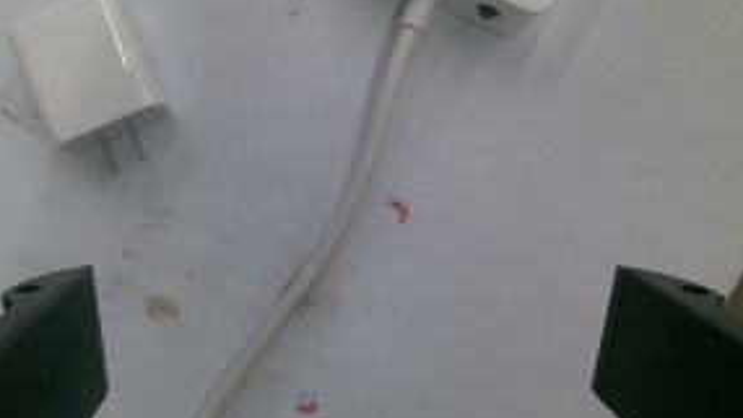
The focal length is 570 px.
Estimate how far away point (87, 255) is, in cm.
25.1
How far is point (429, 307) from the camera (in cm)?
24.7
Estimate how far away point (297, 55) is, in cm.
23.5
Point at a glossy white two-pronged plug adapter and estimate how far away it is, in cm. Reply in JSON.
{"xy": [79, 45], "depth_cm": 21.2}
